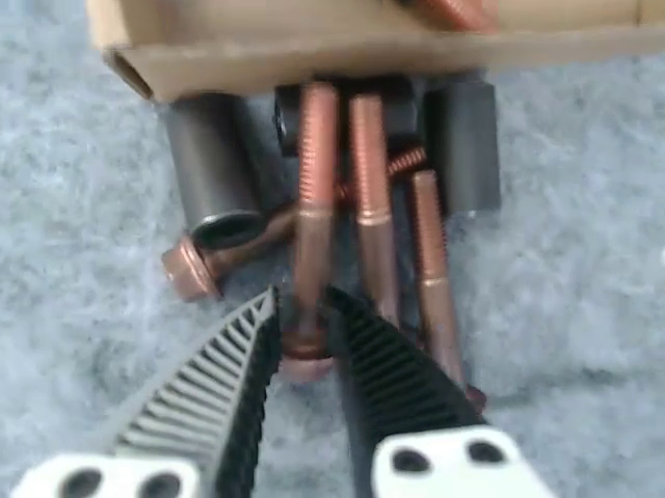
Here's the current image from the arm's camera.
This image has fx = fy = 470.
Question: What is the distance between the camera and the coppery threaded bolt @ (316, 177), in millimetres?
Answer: 121 mm from the camera.

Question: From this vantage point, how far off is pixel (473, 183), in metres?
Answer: It's roughly 0.134 m from the lens.

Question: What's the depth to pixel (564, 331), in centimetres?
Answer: 15.3 cm, roughly.

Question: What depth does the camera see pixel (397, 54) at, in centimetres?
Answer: Around 12.1 cm.

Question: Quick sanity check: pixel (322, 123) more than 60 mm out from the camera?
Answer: yes

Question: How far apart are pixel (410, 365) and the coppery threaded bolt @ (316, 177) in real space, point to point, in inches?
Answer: Somewhere around 2.1 in.

